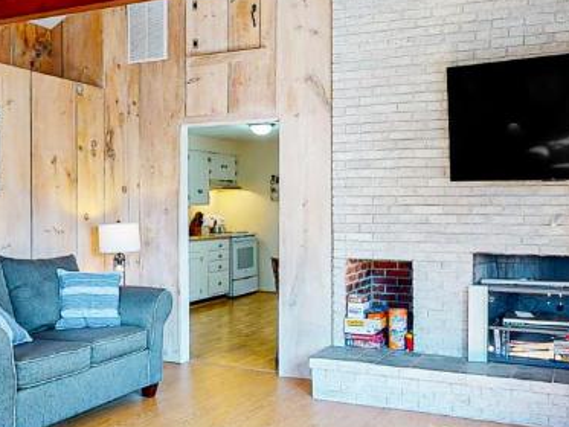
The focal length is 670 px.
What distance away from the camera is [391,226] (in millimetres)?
4786

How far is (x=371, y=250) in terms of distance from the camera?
4846mm

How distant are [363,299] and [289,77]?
176 cm

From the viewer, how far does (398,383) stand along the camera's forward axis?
433 centimetres

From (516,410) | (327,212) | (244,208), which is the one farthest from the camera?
(244,208)

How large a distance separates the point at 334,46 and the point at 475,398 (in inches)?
103

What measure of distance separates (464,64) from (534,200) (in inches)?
39.7

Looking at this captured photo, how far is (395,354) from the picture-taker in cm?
465

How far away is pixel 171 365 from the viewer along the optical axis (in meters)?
5.46

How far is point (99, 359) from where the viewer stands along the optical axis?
3.98 m

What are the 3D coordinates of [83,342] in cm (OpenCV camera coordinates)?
(-119, 75, 390)

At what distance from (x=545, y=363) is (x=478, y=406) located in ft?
1.93

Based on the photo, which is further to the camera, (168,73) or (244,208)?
(244,208)

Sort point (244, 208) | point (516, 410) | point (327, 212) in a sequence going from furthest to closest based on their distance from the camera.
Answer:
point (244, 208) → point (327, 212) → point (516, 410)

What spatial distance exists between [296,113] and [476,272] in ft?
5.68

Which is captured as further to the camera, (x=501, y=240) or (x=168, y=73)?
(x=168, y=73)

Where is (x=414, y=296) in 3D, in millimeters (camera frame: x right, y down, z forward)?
(886, 573, 4691)

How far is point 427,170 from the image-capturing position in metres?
4.69

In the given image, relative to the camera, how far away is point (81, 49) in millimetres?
5774

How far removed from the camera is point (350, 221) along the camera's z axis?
4.92 metres

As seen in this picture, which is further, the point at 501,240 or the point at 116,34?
the point at 116,34

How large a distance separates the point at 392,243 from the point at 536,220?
0.95 metres

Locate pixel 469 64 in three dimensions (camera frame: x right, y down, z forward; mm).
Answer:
(1212, -987, 4488)
